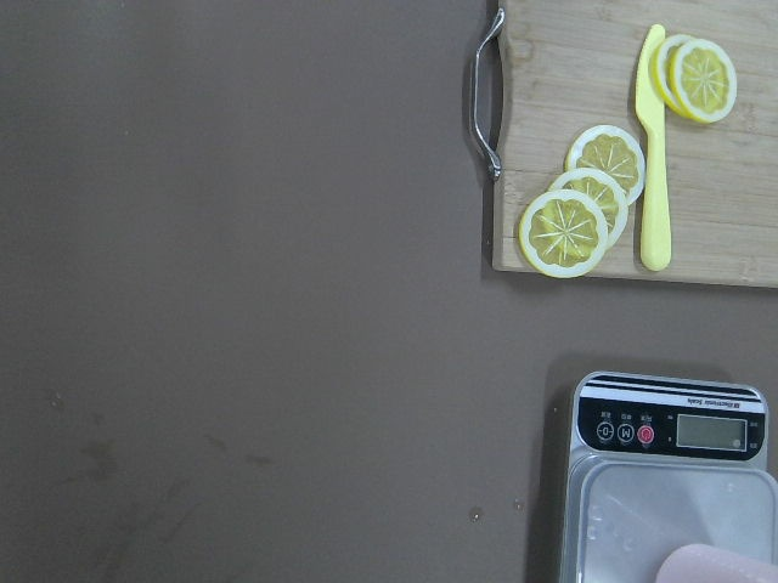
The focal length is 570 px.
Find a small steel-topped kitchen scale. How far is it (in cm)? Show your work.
Position in the image: (669, 458)
Edges: (669, 378), (669, 554)
Apparent span = 554 − 378 = 176 px
True span ≈ 11.0 cm
Distance = focal length × true span ÷ apparent span = 570 × 11.0 ÷ 176 = 35.6 cm
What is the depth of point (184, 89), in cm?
34.9
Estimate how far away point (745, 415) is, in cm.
38.5
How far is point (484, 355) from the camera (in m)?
0.38
